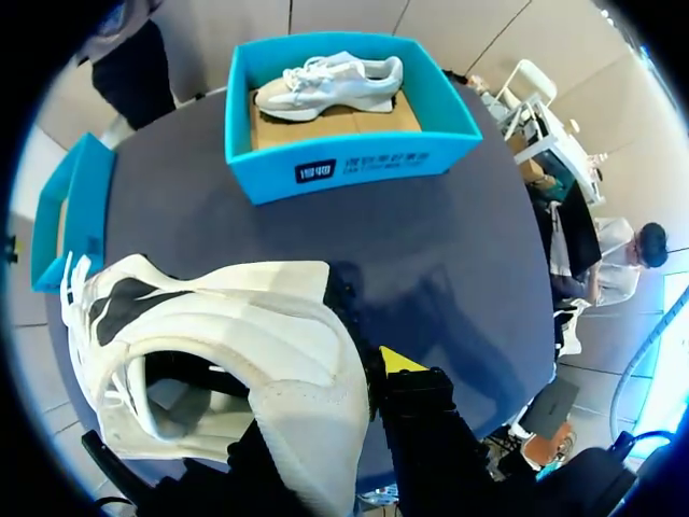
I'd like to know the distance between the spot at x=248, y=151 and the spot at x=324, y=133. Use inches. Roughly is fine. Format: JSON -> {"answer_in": 6}
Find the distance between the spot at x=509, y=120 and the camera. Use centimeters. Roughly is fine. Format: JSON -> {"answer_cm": 102}
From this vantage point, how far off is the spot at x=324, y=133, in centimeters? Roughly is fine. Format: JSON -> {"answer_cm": 37}
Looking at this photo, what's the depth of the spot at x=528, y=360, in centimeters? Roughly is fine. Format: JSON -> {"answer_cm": 44}
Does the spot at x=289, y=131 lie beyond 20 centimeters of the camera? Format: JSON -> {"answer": true}
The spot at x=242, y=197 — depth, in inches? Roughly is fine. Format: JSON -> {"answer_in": 13}
